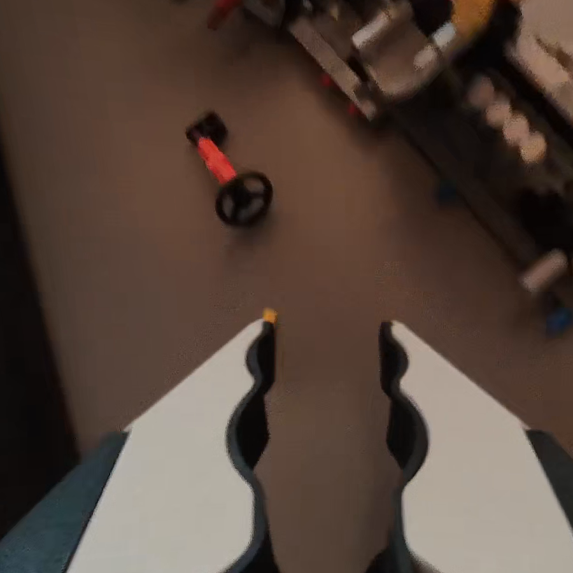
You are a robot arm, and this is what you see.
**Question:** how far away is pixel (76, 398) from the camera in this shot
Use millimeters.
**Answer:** About 210 millimeters

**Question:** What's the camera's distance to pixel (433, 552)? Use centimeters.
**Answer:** About 6.4 centimeters

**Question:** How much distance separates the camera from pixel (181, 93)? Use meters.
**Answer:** About 0.238 meters

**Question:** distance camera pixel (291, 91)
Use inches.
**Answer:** About 9.0 inches

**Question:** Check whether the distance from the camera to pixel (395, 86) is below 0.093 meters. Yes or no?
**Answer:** No

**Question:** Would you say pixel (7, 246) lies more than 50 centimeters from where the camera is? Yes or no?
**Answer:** No

